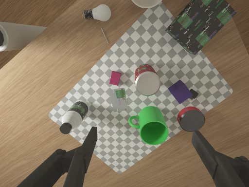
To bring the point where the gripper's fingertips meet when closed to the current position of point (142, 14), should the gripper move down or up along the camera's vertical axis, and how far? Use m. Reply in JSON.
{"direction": "up", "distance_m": 0.272}

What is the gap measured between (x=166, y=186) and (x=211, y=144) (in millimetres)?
269

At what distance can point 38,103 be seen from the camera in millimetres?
572

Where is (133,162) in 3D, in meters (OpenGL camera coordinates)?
(0.037, -0.282, -0.640)

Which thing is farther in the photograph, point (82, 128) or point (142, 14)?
point (82, 128)

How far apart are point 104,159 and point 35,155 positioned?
0.959 ft

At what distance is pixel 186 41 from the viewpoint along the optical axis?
1.388 feet

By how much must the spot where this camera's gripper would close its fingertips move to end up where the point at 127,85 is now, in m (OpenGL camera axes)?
(-0.010, 0.066, -0.378)

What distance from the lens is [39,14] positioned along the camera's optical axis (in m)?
1.279

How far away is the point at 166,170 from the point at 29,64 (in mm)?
655

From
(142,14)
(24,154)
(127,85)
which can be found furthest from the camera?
(24,154)

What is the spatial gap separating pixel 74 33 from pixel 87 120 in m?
0.305

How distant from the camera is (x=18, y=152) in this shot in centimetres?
65.4

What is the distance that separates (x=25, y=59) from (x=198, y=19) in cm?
53.6

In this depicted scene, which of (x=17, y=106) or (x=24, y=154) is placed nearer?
(x=17, y=106)

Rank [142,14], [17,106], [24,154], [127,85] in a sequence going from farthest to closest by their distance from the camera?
[24,154] > [17,106] > [127,85] > [142,14]

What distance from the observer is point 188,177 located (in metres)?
0.653

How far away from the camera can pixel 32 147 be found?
64.1 centimetres

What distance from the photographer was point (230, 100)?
20.84 inches

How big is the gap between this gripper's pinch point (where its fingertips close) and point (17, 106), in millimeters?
597

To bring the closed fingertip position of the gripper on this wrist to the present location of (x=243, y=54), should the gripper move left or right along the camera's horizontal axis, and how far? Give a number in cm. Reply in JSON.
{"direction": "right", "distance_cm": 34.6}

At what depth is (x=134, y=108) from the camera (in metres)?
0.558

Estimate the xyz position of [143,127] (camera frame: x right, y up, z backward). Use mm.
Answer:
(66, -121, -551)

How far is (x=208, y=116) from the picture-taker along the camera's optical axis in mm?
553

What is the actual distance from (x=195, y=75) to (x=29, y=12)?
1404mm

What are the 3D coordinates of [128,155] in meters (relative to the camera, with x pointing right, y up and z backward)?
(0.015, -0.248, -0.629)

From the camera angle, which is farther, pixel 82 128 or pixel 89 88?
pixel 82 128
